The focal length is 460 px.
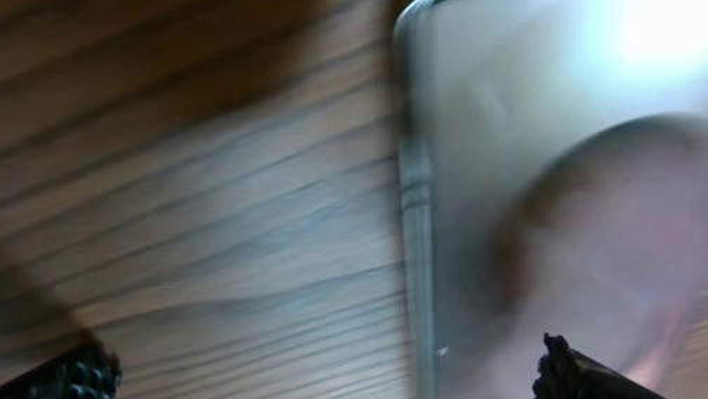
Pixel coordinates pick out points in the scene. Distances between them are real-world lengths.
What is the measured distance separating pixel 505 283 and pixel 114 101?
3.79 inches

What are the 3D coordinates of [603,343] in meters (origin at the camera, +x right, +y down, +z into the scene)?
(0.079, 0.046, 0.149)

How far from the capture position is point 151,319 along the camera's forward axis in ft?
0.31

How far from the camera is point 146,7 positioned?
61 mm

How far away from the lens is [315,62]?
7.2 centimetres

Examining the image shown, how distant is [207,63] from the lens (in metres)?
0.07

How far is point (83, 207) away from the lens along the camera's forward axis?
7.5 centimetres

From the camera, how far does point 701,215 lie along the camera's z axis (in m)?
0.12

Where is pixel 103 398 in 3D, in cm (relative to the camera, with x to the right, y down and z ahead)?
(-5.2, 4.1, 9.1)

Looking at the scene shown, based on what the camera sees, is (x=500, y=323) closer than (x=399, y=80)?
No

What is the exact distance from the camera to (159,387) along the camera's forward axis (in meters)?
0.11

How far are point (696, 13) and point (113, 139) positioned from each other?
0.337 feet

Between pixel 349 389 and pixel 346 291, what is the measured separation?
4.1cm

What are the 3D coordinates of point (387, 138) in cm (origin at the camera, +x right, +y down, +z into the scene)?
(0.6, -1.1, 8.3)

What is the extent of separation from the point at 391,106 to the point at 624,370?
14.3 centimetres

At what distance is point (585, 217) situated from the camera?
110 millimetres

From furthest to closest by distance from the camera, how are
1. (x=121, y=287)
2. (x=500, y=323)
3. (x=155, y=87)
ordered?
(x=500, y=323) → (x=121, y=287) → (x=155, y=87)

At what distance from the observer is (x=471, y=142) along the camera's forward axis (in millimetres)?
89

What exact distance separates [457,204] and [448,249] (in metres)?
0.01

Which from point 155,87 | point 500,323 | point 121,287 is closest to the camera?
point 155,87

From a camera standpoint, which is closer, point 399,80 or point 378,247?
point 399,80

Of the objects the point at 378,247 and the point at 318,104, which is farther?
the point at 378,247
